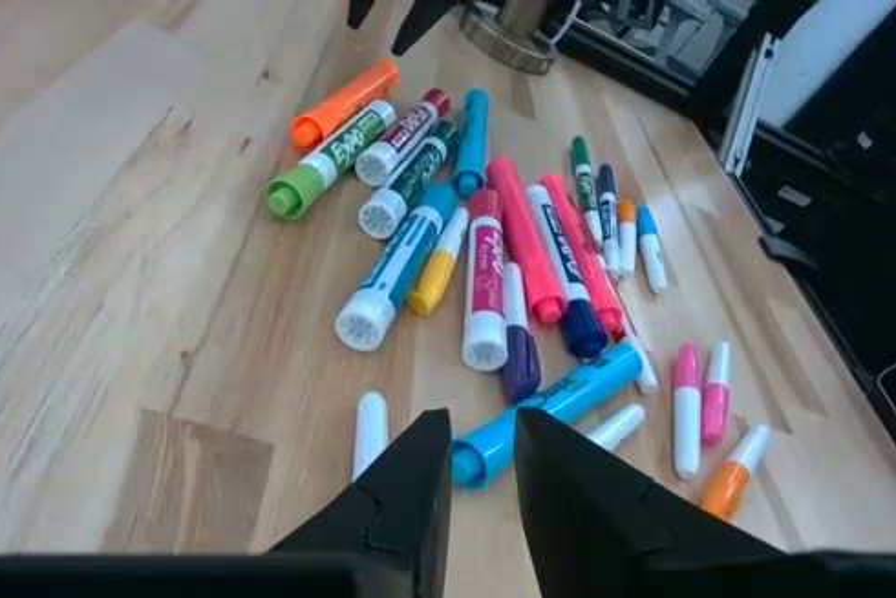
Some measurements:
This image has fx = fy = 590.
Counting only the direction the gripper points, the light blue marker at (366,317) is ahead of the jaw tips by 10.8 centimetres.
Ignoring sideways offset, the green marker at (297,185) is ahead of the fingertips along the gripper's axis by 16.1 centimetres.
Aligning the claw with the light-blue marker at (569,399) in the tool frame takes 4.3 centimetres to the right and 4.9 centimetres down.
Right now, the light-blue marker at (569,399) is 13.2 centimetres from the gripper tips.
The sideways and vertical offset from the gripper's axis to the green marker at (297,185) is 6.9 centimetres to the left and 2.9 centimetres up.
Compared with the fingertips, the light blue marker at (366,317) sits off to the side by 3.5 centimetres to the left.
